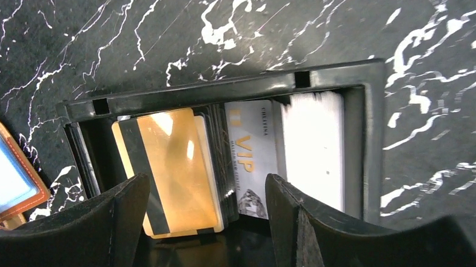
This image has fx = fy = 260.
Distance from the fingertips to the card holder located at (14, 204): 7 in.
